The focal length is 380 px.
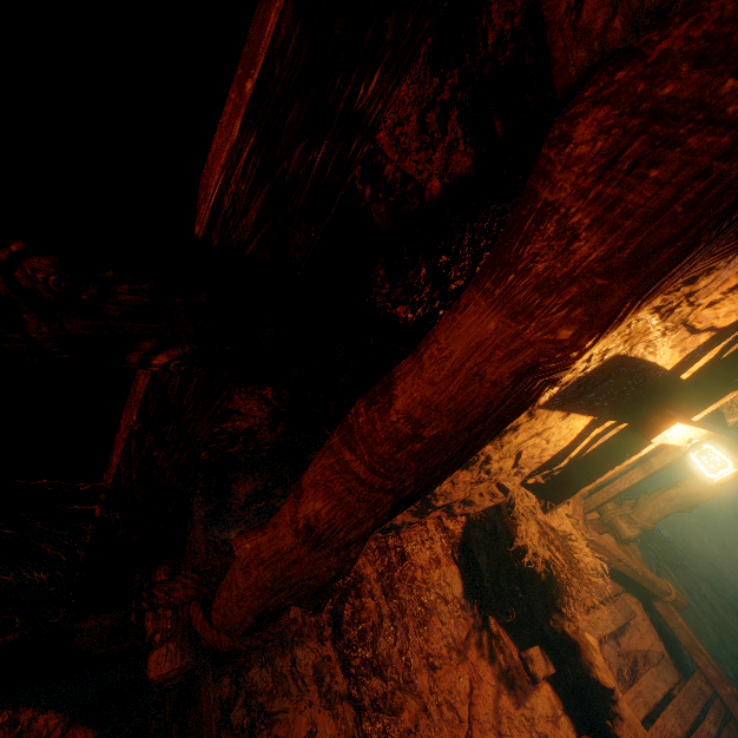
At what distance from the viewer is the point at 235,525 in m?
2.90

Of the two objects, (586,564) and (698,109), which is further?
(586,564)

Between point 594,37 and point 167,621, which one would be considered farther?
point 167,621

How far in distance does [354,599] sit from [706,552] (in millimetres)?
10031

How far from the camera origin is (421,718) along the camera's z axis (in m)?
2.98

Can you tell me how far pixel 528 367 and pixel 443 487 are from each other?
3028mm

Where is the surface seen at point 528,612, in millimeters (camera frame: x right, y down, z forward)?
(1800, 2749, 4255)

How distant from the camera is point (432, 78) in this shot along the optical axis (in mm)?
1160

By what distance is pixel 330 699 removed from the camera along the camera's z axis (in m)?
2.77

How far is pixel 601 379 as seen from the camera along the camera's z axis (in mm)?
3108

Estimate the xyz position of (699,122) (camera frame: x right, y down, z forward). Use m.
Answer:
(0.56, -0.41, 0.64)

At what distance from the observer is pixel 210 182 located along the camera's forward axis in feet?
2.72

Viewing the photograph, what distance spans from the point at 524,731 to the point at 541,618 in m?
0.95

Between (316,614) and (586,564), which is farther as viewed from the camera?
(586,564)

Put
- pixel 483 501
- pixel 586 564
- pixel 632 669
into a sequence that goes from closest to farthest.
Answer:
1. pixel 586 564
2. pixel 483 501
3. pixel 632 669

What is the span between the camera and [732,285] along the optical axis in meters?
2.82

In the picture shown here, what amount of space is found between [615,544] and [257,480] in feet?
19.6

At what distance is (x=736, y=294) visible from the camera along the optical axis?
114 inches

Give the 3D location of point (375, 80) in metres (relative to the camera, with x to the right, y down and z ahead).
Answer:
(0.01, -0.59, 0.78)

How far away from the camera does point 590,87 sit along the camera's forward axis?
2.36 ft

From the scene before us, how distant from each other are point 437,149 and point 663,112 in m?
0.75

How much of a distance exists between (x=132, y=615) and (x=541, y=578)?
12.8 feet

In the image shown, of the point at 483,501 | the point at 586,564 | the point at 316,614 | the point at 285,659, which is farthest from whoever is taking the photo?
the point at 483,501
